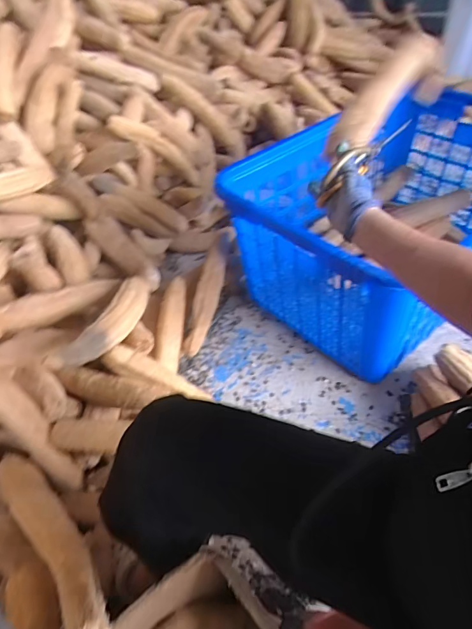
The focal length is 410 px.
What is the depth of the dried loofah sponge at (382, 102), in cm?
77.6
